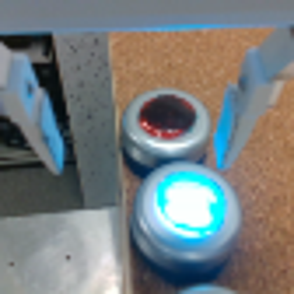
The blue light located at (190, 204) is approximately 3.8cm in width.
